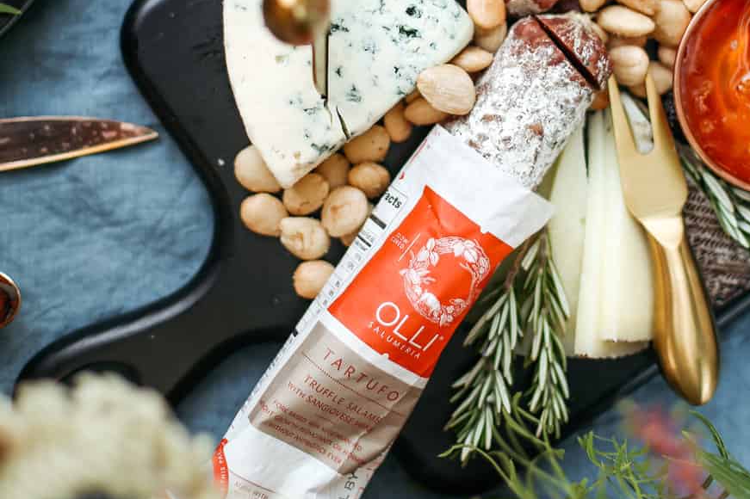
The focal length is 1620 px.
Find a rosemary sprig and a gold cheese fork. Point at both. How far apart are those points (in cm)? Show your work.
Rosemary sprig: pixel (501, 347), depth ≈ 58.7 cm
Gold cheese fork: pixel (667, 252), depth ≈ 58.0 cm
Offset in the image plane ≈ 6.9 cm
Depth offset = 58.7 - 58.0 = 0.7 cm
Total distance = √(offset in the image plane² + depth offset²) = √(6.9² + 0.7²) = 6.9 cm
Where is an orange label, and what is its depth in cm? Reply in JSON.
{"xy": [420, 285], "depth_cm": 55.7}
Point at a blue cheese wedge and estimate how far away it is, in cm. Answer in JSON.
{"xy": [362, 15], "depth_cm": 58.0}
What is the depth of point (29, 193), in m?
0.623
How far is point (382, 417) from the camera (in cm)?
57.3
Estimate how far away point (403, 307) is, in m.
0.558
